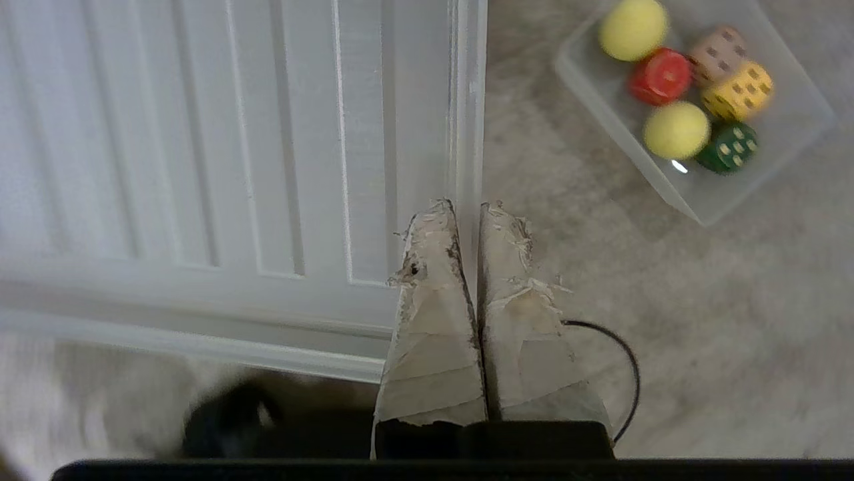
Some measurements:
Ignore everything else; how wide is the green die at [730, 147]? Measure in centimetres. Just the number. 5.0
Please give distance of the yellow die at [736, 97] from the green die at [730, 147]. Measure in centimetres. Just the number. 5.5
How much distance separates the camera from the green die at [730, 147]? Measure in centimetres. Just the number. 49.1
